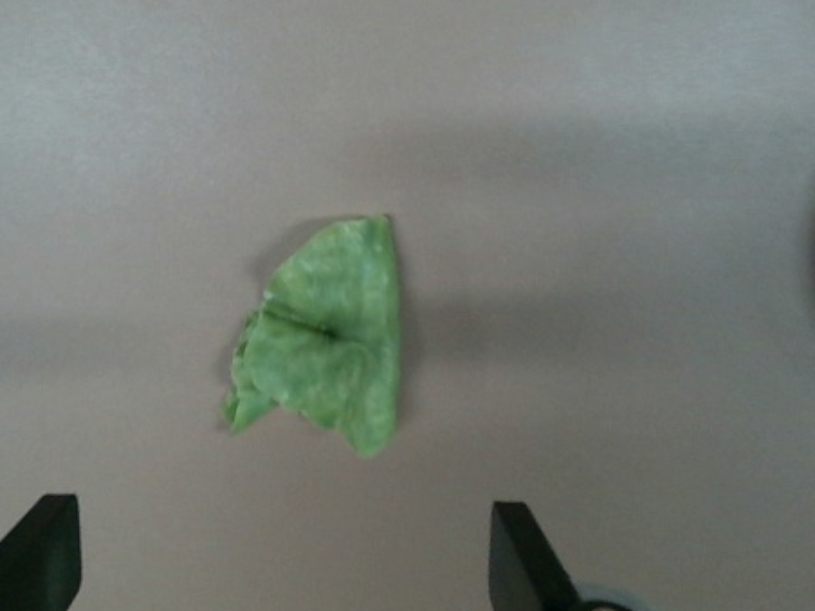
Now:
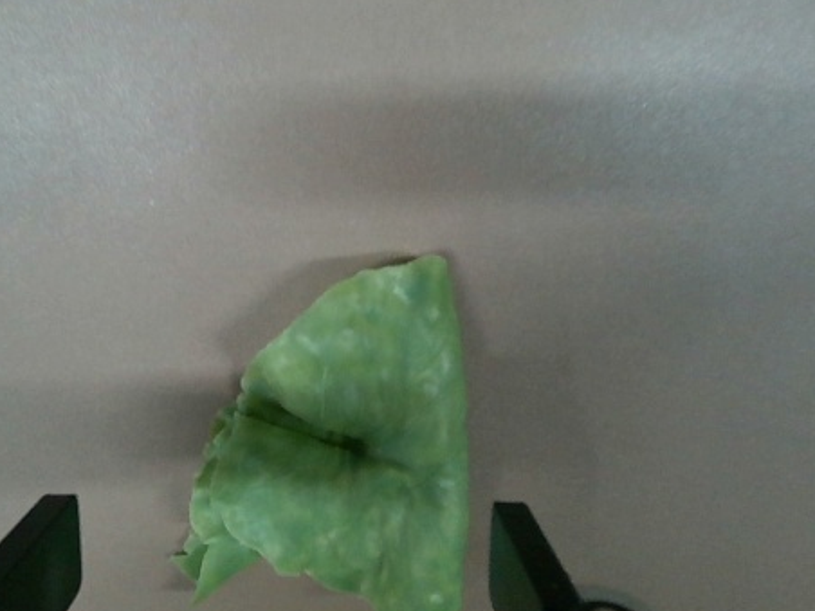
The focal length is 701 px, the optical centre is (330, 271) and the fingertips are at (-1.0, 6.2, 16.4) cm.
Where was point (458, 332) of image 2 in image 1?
[394, 260]
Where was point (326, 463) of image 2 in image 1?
[315, 341]
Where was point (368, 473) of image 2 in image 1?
[340, 346]
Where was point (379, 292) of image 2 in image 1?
[346, 235]
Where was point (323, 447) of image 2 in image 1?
[313, 332]
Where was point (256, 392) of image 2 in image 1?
[273, 297]
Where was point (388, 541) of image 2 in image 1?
[351, 389]
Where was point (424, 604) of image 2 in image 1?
[372, 423]
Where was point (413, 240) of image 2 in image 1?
[369, 207]
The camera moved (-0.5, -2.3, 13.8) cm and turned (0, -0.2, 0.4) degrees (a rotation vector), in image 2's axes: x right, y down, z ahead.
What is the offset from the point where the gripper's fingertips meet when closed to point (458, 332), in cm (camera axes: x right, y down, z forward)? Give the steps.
Same point in image 1: (394, 260)
Lens distortion: small
Without the rotation = (394, 260) rotated by (0, 0.2, -0.4) degrees = (396, 260)
Parallax in y = 260 - 332 = -72 px
Pixels from centre = 260 - 271 = -11 px
Depth = (focal length × move down - pixels from centre × move ahead) / parallax = (701 × (-2.3) - (-11) × 13.8) / (-72) = (-1612.3 - (-151.8)) / (-72) = -1460.5 / (-72) = 20.3 cm
Right of the camera = (x - centre x) × depth / focal length = (458 - 330) × 20.3 / 701 = 3.7 cm
Down from the camera = (y - centre y) × depth / focal length = (332 - 271) × 20.3 / 701 = 1.8 cm
From the fingertips = (right, down, depth) - fingertips = (3.7, 1.8, 20.3) - (-1.0, 6.2, 16.4) = (4.7, -4.4, 3.9) cm
Would closing now pinch that exact spot? no
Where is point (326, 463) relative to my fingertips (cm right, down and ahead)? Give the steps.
Same point in image 1: (315, 341)
Lens distortion: small
Without the rotation = (315, 341) rotated by (0, 0.2, -0.4) degrees = (318, 341)
Parallax in y = 341 - 463 = -122 px
Pixels from centre = 341 - 271 = 70 px
Depth = (focal length × move down - pixels from centre × move ahead) / parallax = (701 × (-2.3) - 70 × 13.8) / (-122) = (-1612.3 - 966) / (-122) = -2578.3 / (-122) = 21.1 cm
Right of the camera = (x - centre x) × depth / focal length = (326 - 330) × 21.1 / 701 = -0.1 cm
Down from the camera = (y - centre y) × depth / focal length = (463 - 271) × 21.1 / 701 = 5.8 cm
From the fingertips = (right, down, depth) - fingertips = (-0.1, 5.8, 21.1) - (-1.0, 6.2, 16.4) = (0.9, -0.4, 4.7) cm
Would closing now pinch that exact spot? no
